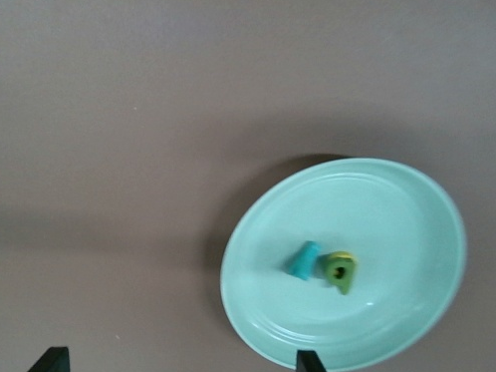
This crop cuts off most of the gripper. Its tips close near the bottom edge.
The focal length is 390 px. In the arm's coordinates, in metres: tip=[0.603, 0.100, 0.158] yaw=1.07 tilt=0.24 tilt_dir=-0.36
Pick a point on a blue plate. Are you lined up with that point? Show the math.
Blue plate: at (378, 210)
Where the gripper would land: (189, 222)
Error right in the picture: about 0.155 m
Error up in the picture: about 0.008 m
Picture right, in the arm's axes = (cos(yaw), sin(yaw)) = (cos(1.07), sin(1.07)) = (0.480, 0.877)
Picture up, in the arm's axes = (-sin(yaw), cos(yaw)) = (-0.877, 0.480)
Move = error right * picture right + error up * picture up = 0.155 * (0.480, 0.877) + 0.008 * (-0.877, 0.480) = (0.067, 0.140) m
New position = tip + move = (0.603, 0.100) + (0.067, 0.140) = (0.670, 0.240) m
Length of the move = sqrt(0.067^2 + 0.140^2) = 0.155 m
Lined up (within 0.02 m)? 0.155 >= 0.02, so no
